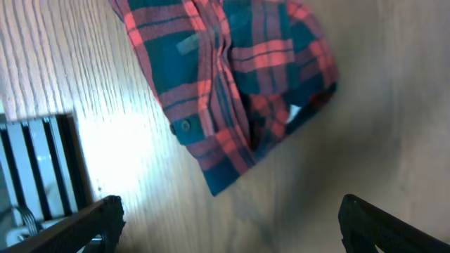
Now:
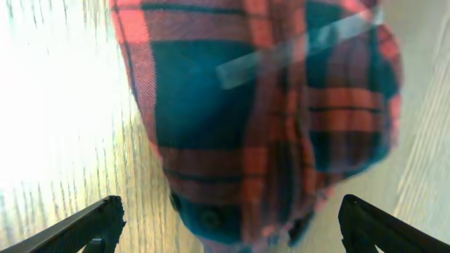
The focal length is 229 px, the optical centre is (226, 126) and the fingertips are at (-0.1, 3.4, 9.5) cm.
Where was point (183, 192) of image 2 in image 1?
[171, 116]
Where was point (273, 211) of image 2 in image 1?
[216, 111]
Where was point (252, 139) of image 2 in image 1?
[200, 77]
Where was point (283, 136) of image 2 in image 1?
[218, 72]
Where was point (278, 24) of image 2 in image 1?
[206, 17]
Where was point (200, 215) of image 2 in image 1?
[180, 126]
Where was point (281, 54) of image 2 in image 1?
[211, 31]
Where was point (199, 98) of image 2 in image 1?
[170, 63]
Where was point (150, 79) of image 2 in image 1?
[147, 62]
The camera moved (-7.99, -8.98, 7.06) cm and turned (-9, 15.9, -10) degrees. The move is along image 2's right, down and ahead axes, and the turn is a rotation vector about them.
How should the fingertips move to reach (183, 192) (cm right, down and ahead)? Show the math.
In image 1: (171, 116)
Lens distortion: small
Corrected for the turn = (171, 116) rotated by (9, -15.9, 10) degrees = (101, 59)
Disparity in y = 59 - 192 = -133 px
Pixels from centre = 59 - 126 = -67 px
Depth = (focal length * move down - pixels from centre * move ahead) / disparity = (229 * (-8.98) - (-67) * 7.06) / (-133) = (-2056.42 - (-473.02)) / (-133) = -1583.4 / (-133) = 11.9 cm
Right of the camera = (x - centre x) * depth / focal length = (183 - 226) * 11.9 / 229 = -2.2 cm
Down from the camera = (y - centre y) * depth / focal length = (192 - 126) * 11.9 / 229 = 3.4 cm
From the fingertips = (right, down, depth) - fingertips = (-2.2, 3.4, 11.9) - (-0.1, 3.4, 9.5) = (-2.1, 0.0, 2.4) cm
Is that point where the fingertips would close? no
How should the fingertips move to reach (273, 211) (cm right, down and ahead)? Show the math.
In image 1: (216, 111)
Lens distortion: small
Corrected for the turn = (216, 111) rotated by (9, -15.9, 10) degrees = (155, 65)
Disparity in y = 65 - 211 = -146 px
Pixels from centre = 65 - 126 = -61 px
Depth = (focal length * move down - pixels from centre * move ahead) / disparity = (229 * (-8.98) - (-61) * 7.06) / (-146) = (-2056.42 - (-430.66)) / (-146) = -1625.76 / (-146) = 11.1 cm
Right of the camera = (x - centre x) * depth / focal length = (273 - 226) * 11.1 / 229 = 2.3 cm
Down from the camera = (y - centre y) * depth / focal length = (211 - 126) * 11.1 / 229 = 4.1 cm
From the fingertips = (right, down, depth) - fingertips = (2.3, 4.1, 11.1) - (-0.1, 3.4, 9.5) = (2.4, 0.7, 1.6) cm
Is that point where the fingertips would close? maybe
